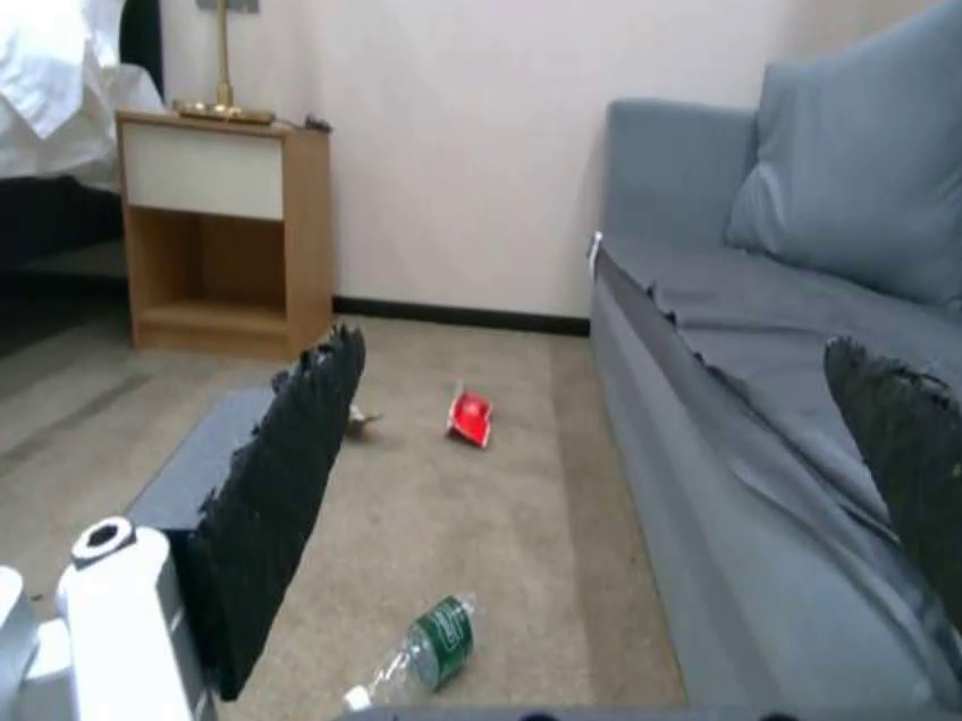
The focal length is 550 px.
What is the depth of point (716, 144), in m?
1.594
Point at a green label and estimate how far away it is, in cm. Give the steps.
Location: (448, 635)
Endpoints: (432, 645), (472, 633)
Apparent size = sqrt((472 - 432)**2 + (645 - 633)**2) = 42 px
Actual size ~ 5.0 cm
Depth = focal length * actual size / apparent size = 550 * 5.0 / 42 = 65.5 cm
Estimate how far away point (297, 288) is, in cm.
144.7
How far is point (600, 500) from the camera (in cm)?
105.4
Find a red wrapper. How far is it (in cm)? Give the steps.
Location: (467, 415)
Endpoints: (450, 410), (491, 424)
Apparent size = sqrt((491 - 450)**2 + (424 - 410)**2) = 43 px
Actual size ~ 9.3 cm
Depth = focal length * actual size / apparent size = 550 * 9.3 / 43 = 119.0 cm
